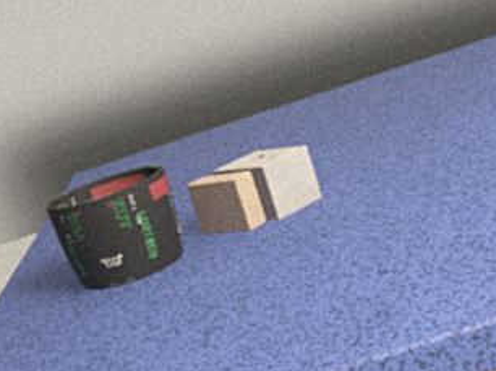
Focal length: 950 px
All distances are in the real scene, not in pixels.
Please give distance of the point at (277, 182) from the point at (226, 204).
~5cm.

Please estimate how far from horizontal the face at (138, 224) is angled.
~86°.

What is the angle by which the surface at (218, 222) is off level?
~90°.

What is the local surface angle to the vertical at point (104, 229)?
~3°.

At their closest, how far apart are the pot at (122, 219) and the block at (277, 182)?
~6cm.

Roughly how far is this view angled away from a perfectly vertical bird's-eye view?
~79°.

